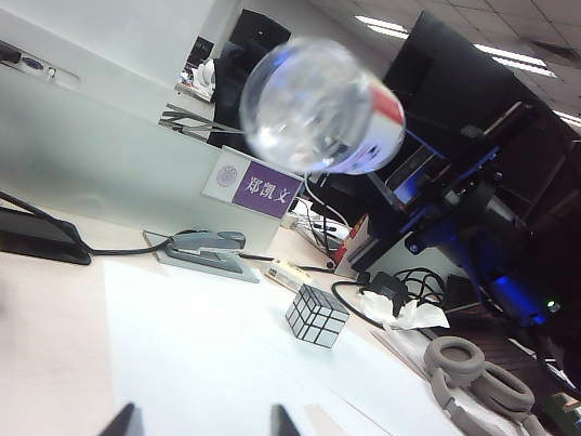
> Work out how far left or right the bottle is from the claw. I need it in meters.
0.063 m right
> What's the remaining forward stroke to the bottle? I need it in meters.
0.183 m
